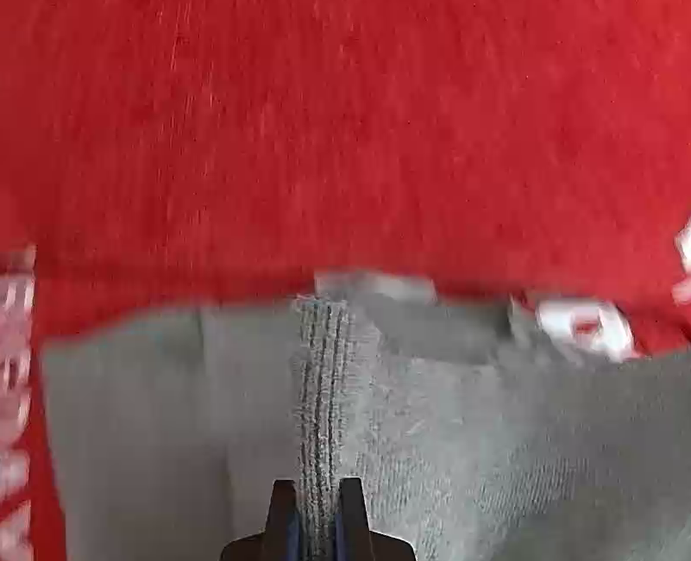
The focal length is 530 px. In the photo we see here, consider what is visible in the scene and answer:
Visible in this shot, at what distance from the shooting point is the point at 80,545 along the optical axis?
0.684ft

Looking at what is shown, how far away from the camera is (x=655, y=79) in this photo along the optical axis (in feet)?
1.042

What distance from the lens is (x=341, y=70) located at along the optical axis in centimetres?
28.3

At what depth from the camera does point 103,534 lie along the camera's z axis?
213 mm

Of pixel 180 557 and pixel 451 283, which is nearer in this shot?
pixel 180 557

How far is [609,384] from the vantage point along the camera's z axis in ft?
0.516

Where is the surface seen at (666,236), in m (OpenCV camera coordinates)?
(0.274, -0.046, 0.395)

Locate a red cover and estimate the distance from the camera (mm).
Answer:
(315,71), 281 mm

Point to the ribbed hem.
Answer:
(319, 408)

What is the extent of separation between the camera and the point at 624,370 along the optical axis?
6.31 inches

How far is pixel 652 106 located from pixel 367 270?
248mm

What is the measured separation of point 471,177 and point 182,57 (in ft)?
0.630

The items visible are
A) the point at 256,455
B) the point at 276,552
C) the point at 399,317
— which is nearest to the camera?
the point at 276,552

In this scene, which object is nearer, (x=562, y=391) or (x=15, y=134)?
(x=562, y=391)

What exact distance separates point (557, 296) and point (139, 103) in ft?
1.104

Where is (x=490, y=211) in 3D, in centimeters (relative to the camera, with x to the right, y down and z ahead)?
(9.9, -4.9, 35.4)

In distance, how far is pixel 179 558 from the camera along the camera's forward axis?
0.692 feet

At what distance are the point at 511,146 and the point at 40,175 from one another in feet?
0.963

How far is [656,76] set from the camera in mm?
317
